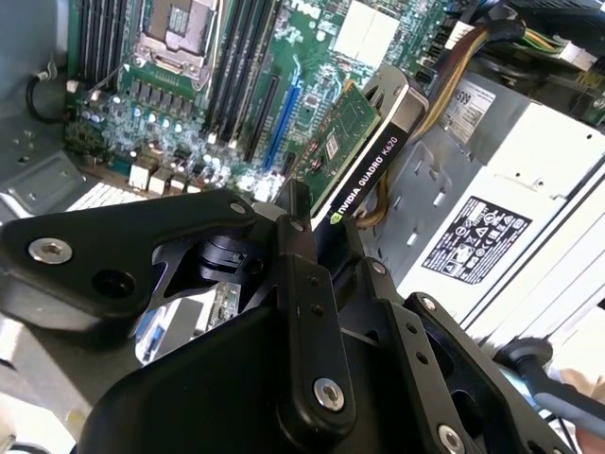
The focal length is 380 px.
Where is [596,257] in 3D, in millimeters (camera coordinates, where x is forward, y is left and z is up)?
(471, -375, -40)

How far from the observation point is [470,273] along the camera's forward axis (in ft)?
0.92

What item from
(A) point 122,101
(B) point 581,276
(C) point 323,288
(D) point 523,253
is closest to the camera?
(C) point 323,288

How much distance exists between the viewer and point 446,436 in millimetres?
65

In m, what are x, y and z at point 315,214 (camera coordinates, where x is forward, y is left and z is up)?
(0.143, -0.005, 0.005)

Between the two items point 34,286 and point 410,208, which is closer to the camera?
point 34,286

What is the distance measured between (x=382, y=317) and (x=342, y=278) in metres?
0.03

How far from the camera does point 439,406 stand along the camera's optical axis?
0.07 metres

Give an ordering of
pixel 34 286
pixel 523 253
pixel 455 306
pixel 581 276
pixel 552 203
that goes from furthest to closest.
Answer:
pixel 581 276 → pixel 455 306 → pixel 523 253 → pixel 552 203 → pixel 34 286

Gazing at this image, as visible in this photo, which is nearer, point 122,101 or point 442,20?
point 442,20

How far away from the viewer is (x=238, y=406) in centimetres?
6.3

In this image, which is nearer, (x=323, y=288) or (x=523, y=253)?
(x=323, y=288)

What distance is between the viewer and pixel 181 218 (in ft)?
0.30

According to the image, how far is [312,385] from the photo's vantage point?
2.52 inches

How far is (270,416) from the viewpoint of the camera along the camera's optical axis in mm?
64

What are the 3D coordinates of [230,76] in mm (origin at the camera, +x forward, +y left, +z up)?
(346, 66, 139)

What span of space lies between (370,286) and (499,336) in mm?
537

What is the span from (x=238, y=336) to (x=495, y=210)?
0.760ft

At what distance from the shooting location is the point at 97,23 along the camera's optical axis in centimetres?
32.7

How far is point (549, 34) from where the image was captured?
290mm

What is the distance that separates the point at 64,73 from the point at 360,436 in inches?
16.16

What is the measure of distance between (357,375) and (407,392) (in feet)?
0.04

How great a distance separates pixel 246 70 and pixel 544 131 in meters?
0.25
